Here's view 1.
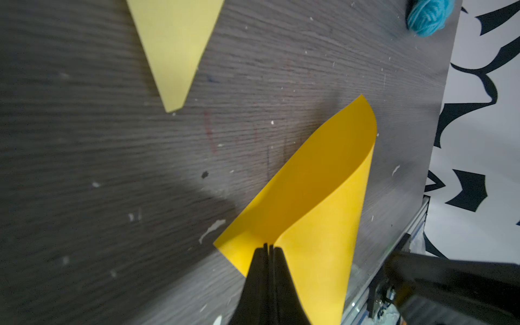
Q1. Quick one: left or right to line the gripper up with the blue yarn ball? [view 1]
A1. right

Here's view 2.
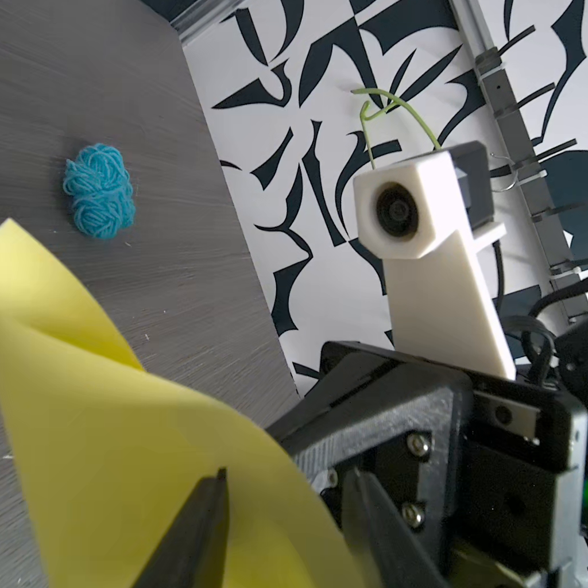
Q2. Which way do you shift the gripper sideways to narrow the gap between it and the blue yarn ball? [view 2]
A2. left

